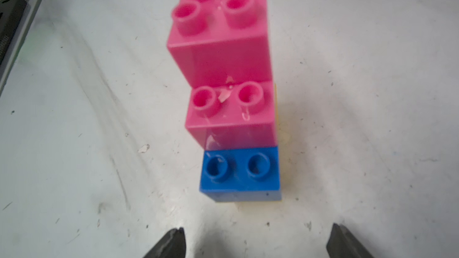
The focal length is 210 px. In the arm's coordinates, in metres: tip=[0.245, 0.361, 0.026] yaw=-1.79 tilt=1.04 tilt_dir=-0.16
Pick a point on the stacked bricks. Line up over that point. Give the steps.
Stacked bricks: at (230, 81)
Where the gripper would land: (258, 242)
Gap right in the image ≈ -0.005 m
Gap up in the image ≈ 0.046 m
Image right, in the arm's axes = (cos(yaw), sin(yaw)) = (cos(-1.79), sin(-1.79)) = (-0.217, -0.976)
Image up, in the arm's axes = (-sin(yaw), cos(yaw)) = (0.976, -0.217)
Move = gap right * image right + gap up * image up = -0.005 * (-0.217, -0.976) + 0.046 * (0.976, -0.217) = (0.046, -0.005) m
Target = tip + move = (0.245, 0.361) + (0.046, -0.005) = (0.291, 0.356) m
Length of the move = sqrt(0.046^2 + (-0.005)^2) = 0.046 m
Lined up before the move (within 0.02 m)? 0.046 >= 0.02, so no
